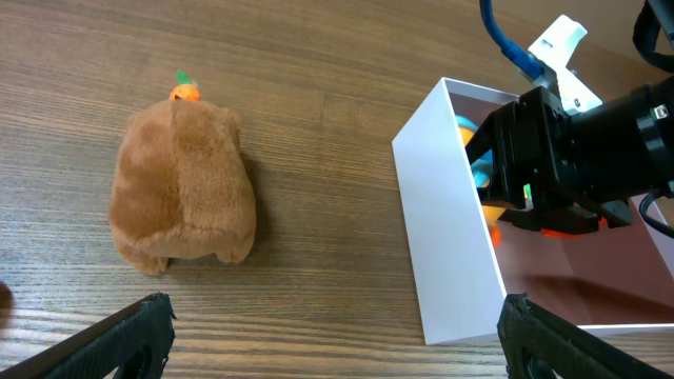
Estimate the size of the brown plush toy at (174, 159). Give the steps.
True size ≈ 9.1 cm
Edges: (166, 100), (189, 257)
Apparent size = √((189 − 166)² + (257 − 100)²) = 159 px
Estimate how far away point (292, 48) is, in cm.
36.3
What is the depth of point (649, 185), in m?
0.181
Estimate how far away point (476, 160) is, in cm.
24.4
